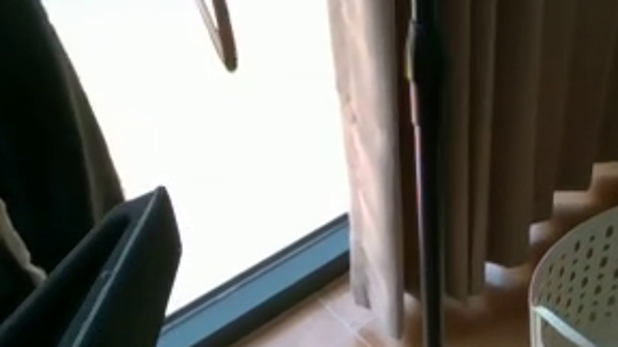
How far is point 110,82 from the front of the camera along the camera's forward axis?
117.0 centimetres

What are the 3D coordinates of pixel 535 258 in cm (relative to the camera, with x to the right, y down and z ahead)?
(50.5, 18.8, 151.8)

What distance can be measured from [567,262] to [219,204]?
667 mm

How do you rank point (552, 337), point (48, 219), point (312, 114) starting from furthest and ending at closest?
point (312, 114)
point (552, 337)
point (48, 219)

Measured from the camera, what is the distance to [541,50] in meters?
1.229

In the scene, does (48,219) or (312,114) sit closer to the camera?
(48,219)

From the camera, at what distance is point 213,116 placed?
4.281ft

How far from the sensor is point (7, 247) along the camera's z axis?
1.371 ft

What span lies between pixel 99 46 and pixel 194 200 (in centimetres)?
35.0

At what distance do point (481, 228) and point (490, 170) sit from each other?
0.366ft

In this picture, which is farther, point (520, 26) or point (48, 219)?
point (520, 26)

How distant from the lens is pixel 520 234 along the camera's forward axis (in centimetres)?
139.0

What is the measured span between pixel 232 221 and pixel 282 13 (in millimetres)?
421

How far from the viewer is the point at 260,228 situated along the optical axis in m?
1.486

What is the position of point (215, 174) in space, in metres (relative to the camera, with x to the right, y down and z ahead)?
(-0.174, 0.004, 1.363)

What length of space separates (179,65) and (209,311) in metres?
0.514

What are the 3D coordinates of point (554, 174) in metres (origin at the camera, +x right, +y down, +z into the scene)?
(0.528, 0.001, 1.470)

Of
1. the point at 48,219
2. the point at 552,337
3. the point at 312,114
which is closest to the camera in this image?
the point at 48,219

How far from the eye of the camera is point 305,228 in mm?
1556

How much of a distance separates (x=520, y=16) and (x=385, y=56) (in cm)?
27.3

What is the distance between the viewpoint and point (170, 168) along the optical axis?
130.3cm

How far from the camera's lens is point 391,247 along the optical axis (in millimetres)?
1227

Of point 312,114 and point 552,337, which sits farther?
point 312,114
